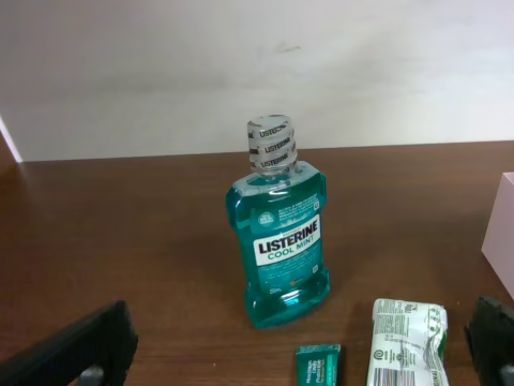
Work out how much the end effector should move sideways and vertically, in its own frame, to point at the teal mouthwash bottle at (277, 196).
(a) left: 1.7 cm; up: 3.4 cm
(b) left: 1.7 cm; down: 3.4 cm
b

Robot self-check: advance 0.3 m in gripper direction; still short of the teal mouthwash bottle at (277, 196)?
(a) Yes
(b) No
b

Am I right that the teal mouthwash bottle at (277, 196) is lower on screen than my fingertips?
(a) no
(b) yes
a

